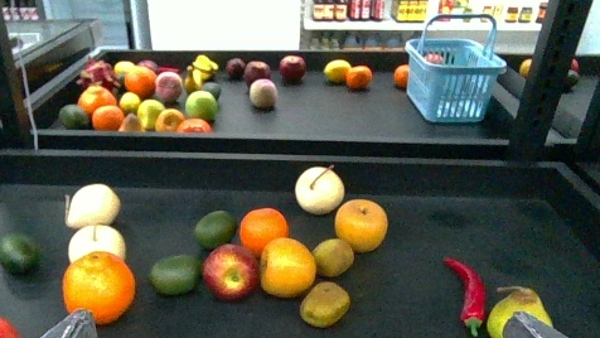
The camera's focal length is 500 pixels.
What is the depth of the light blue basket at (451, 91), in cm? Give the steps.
True size ≈ 25.9 cm
Edge pixels: (410, 70), (506, 67)
Size in the image = √((506 − 410)² + (70 − 67)²) = 96 px
Distance = focal length × true size / size in the image = 500 × 25.9 / 96 = 134.9 cm
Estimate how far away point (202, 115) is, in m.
1.36
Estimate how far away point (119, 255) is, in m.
0.74
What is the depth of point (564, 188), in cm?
90.7
